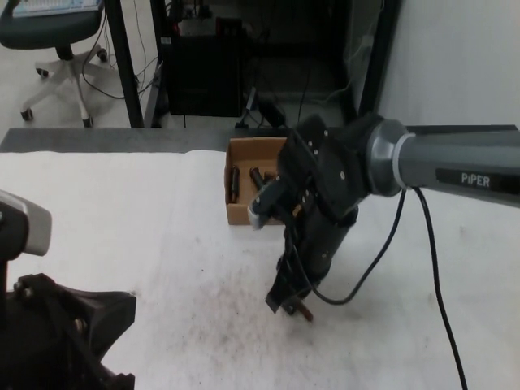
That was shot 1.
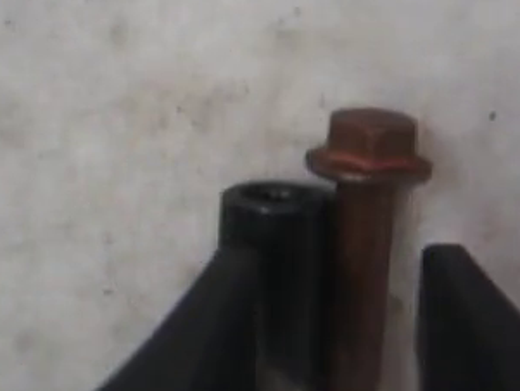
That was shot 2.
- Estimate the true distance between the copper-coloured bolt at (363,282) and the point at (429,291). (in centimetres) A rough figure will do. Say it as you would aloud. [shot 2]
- Three centimetres.
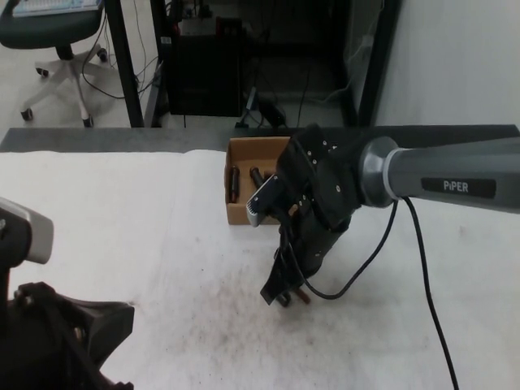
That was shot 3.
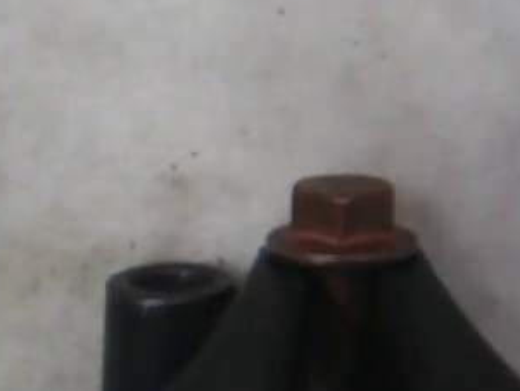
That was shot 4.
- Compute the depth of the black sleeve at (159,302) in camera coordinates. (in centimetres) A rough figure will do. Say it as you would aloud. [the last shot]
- Twelve centimetres.
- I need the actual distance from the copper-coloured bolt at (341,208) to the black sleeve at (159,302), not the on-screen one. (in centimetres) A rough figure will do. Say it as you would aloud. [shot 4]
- Three centimetres.
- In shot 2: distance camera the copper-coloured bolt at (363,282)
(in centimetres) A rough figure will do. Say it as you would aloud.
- Fourteen centimetres.
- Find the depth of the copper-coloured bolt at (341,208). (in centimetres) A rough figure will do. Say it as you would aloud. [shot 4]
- Eleven centimetres.
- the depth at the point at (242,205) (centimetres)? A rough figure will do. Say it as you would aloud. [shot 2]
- Fourteen centimetres.
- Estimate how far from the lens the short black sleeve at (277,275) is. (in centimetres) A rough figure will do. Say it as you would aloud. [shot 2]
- Thirteen centimetres.
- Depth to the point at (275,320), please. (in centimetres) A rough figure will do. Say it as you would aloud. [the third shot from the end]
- Fourteen centimetres.
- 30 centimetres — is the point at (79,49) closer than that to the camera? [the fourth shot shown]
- Yes.
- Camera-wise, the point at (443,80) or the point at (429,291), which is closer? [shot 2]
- The point at (429,291).
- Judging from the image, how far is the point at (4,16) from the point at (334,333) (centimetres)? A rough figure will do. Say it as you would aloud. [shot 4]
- Seven centimetres.
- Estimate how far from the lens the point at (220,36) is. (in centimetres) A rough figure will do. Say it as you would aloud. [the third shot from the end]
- Fourteen centimetres.
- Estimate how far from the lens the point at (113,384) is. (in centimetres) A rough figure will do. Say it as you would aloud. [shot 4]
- Twelve centimetres.
